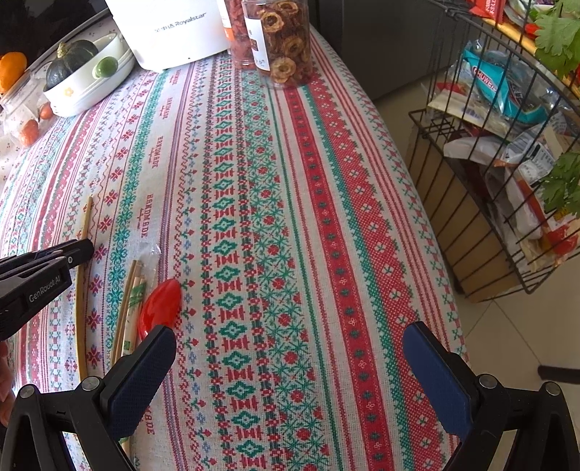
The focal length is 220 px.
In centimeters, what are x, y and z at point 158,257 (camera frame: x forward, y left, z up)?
(17.7, 9.6, -1.0)

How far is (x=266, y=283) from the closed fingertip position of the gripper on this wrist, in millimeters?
37

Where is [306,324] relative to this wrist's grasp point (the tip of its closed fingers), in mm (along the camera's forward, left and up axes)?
(17, -7, -9)

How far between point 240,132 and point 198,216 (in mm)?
89

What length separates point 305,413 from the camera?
0.12 meters

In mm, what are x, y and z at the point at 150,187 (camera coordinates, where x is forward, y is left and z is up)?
(206, 122, 48)

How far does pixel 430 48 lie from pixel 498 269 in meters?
0.69

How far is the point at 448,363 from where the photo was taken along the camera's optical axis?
7.3cm

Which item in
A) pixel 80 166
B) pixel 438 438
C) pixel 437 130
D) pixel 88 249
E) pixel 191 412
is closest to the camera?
pixel 438 438

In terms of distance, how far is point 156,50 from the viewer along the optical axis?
0.25 m

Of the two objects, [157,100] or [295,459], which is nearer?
[295,459]

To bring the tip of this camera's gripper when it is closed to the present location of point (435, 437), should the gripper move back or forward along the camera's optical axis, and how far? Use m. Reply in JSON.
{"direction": "back", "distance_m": 0.023}

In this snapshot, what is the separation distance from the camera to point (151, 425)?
0.412 feet

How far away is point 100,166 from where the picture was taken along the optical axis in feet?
0.76

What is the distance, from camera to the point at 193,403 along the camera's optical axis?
13.3 centimetres

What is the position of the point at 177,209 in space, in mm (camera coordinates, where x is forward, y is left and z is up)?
(193, 87, 26)

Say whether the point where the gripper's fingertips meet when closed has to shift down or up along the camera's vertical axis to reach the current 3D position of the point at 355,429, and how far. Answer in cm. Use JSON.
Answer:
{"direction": "down", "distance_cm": 6.3}

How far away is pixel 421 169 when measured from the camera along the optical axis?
1.260 feet

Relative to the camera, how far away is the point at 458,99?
26.0cm

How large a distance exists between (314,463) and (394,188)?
7.17 inches

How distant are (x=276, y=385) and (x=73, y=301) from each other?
18.1cm

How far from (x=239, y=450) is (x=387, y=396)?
3.50 inches

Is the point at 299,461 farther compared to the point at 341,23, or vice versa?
the point at 341,23

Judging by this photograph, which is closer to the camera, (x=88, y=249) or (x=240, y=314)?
(x=240, y=314)

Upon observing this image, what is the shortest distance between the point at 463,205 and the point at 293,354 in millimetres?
316

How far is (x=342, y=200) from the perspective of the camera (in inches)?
6.95

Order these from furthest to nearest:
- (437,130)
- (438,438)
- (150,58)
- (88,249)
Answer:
(437,130)
(150,58)
(88,249)
(438,438)
